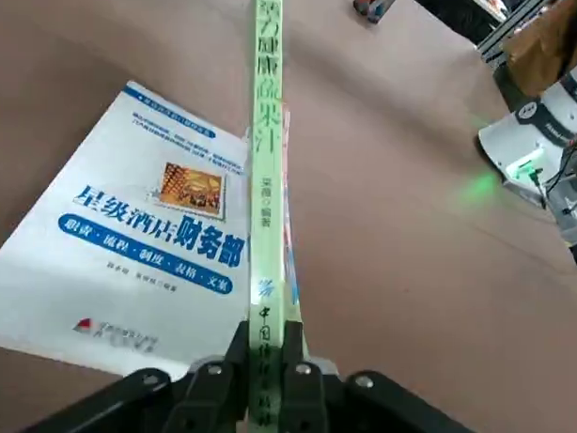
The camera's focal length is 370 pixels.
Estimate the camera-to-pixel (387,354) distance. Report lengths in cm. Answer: 39.5
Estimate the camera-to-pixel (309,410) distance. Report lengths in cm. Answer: 8.2
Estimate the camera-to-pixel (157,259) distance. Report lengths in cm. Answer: 27.3
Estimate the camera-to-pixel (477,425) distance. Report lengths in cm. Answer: 40.9
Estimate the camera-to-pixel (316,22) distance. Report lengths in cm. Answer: 73.7
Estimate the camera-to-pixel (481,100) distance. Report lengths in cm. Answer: 104.0
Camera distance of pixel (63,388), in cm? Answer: 24.1
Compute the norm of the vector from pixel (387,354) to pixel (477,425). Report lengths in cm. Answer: 14.0
